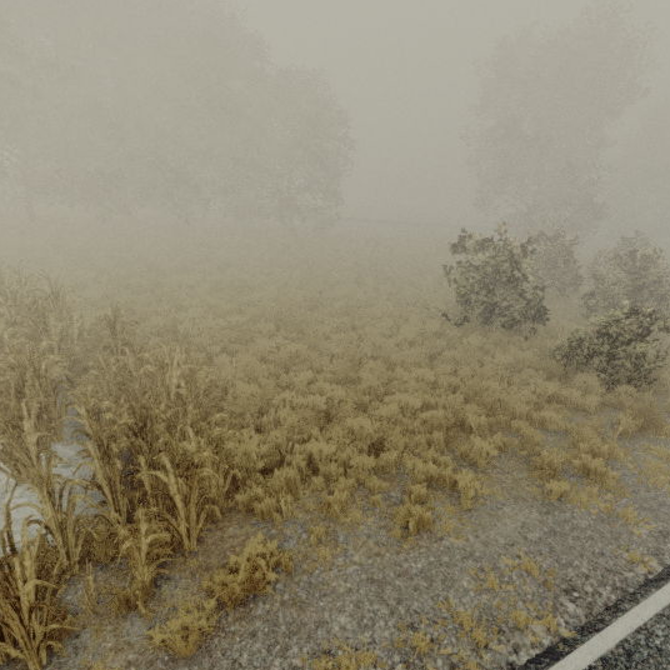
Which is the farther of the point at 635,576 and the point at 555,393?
the point at 555,393

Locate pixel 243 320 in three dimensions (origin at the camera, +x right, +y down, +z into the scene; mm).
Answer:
(-2979, -446, 13385)

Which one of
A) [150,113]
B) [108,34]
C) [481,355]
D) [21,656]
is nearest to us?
[21,656]

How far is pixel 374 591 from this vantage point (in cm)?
483

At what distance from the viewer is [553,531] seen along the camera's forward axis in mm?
5845

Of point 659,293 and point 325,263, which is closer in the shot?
point 659,293

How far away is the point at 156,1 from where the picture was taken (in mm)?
25588

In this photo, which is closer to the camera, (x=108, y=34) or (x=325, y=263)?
(x=325, y=263)

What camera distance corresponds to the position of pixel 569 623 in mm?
4505

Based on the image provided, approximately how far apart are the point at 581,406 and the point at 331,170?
2658cm

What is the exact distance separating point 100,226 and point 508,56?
33.3m

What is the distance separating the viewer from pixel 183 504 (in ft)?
15.2

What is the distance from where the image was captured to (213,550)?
17.4ft

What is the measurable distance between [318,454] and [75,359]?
6702 millimetres

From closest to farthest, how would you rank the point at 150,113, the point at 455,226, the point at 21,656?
the point at 21,656 < the point at 150,113 < the point at 455,226

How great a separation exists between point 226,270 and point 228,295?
12.4ft

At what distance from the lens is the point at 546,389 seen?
10.3 metres

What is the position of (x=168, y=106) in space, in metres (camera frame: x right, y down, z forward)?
(-10.56, -14.51, 26.73)

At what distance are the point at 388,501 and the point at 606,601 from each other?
3.08 meters

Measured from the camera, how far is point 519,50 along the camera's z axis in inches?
1232

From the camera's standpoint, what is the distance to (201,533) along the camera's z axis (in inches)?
217
